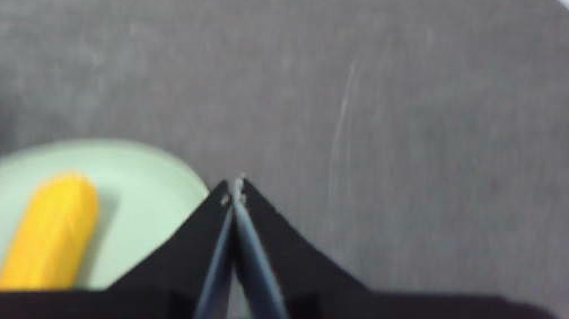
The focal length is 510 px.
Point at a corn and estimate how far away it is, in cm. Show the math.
Position in the image: (57, 228)
Opposite edges: (19, 224), (83, 249)
Apparent span = sqrt((83 - 19)**2 + (249 - 224)**2) = 69 px
True span ~ 4.1 cm
Distance = focal length * true span / apparent span = 510 * 4.1 / 69 = 30.3 cm
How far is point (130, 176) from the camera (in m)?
0.376
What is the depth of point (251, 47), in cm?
57.7
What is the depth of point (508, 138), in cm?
41.4
